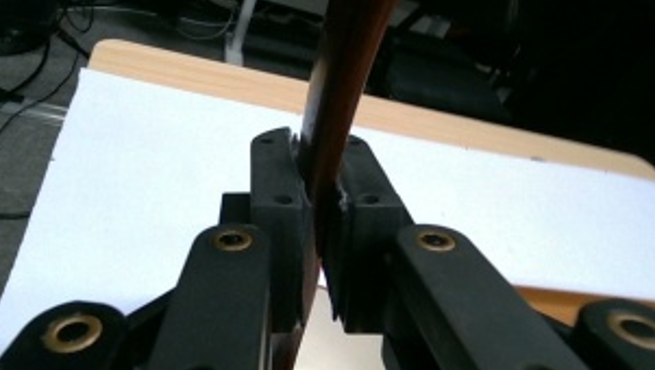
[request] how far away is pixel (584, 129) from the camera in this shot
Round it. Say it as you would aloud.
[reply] one hundred fifty-two centimetres
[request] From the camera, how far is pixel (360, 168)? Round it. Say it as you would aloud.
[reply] nine centimetres
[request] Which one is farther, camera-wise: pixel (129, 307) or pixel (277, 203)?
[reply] pixel (129, 307)
